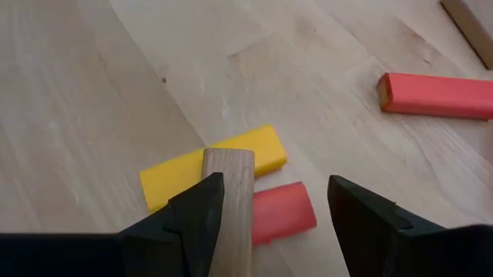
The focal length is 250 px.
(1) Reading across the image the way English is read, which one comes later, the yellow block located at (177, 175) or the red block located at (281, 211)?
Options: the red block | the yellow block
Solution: the red block
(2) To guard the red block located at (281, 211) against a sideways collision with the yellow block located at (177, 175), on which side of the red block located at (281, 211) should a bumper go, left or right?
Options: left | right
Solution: left
